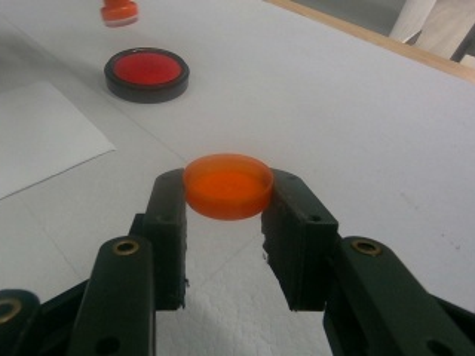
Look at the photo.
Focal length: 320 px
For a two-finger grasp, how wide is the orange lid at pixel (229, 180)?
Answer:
2.2 cm
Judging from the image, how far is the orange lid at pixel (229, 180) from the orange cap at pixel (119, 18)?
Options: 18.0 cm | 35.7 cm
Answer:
18.0 cm
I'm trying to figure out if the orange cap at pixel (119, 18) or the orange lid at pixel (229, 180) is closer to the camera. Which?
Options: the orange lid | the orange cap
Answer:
the orange lid
